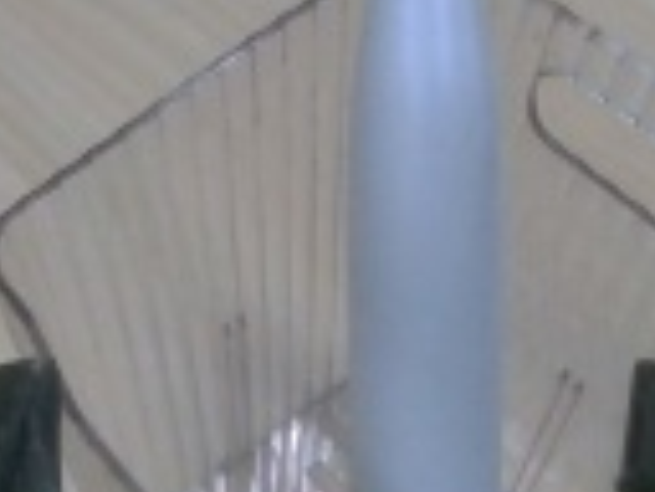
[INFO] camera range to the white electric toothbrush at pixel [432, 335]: 16.3 centimetres.
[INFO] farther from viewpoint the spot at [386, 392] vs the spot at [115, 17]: The spot at [115, 17].
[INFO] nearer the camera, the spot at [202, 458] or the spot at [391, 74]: The spot at [391, 74].
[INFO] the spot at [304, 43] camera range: 18.0 centimetres.
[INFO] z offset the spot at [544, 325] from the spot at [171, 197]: 3.0 centimetres.
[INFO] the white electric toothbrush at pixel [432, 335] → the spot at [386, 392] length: 1.1 centimetres.
